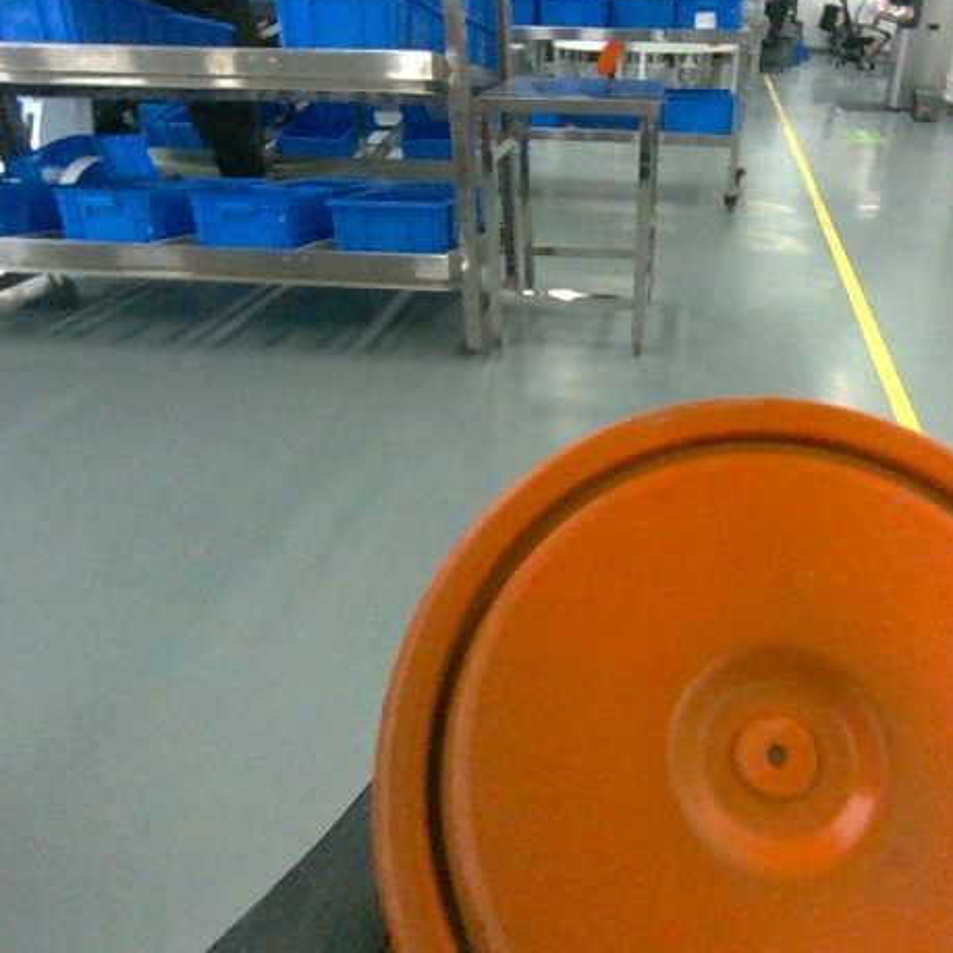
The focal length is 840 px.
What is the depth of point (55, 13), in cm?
220.4
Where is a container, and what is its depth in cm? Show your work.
Position in the image: (426, 216)
Opposite edges: (335, 218), (453, 218)
Apparent size = 453 - 335 = 118 px
True size ≈ 34.8 cm
Distance from the camera = focal length * true size / apparent size = 840 * 34.8 / 118 = 247.7 cm
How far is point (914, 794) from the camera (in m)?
0.071
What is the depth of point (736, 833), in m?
0.071
